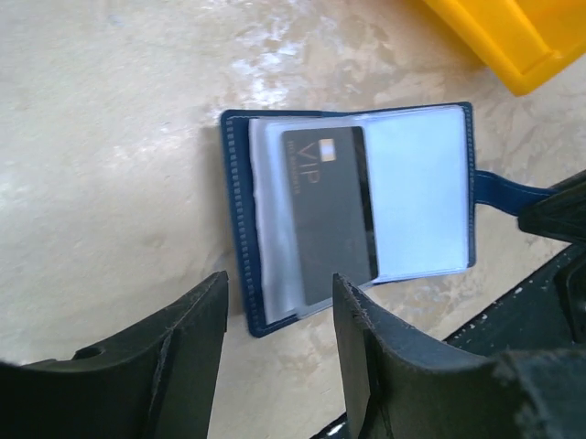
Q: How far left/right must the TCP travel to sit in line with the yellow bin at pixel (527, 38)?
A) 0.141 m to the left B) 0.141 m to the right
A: B
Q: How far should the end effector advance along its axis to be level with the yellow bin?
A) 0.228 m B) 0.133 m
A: B
